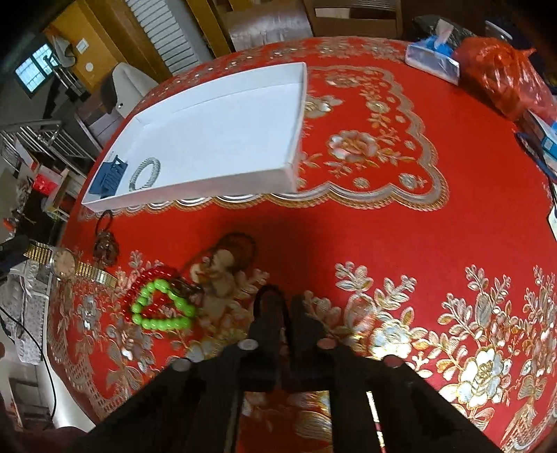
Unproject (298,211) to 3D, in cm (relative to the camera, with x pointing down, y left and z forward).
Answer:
(-2.8, -1.4, 16.4)

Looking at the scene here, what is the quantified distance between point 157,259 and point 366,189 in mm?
196

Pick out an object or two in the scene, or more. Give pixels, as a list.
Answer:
- green bead bracelet (162, 307)
- gold watch (64, 265)
- red bead bracelet (146, 279)

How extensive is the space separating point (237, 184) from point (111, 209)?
0.221m

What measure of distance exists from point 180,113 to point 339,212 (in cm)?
32.0

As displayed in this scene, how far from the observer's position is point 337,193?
0.531 ft

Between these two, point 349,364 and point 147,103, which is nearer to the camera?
point 349,364

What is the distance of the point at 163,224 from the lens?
0.195 metres

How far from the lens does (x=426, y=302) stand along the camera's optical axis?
0.118m

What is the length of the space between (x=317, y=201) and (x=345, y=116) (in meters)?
0.118

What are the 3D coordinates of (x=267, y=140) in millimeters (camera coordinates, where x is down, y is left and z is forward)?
(-109, 14, 200)

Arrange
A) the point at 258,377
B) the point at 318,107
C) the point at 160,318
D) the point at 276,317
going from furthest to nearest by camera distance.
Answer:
1. the point at 318,107
2. the point at 160,318
3. the point at 276,317
4. the point at 258,377

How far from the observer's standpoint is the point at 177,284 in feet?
0.516

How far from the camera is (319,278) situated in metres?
0.142

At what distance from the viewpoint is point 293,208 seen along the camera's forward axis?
166 millimetres

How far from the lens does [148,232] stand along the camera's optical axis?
0.649 feet

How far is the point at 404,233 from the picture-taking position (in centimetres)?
13.8

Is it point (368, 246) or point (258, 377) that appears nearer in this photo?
point (258, 377)
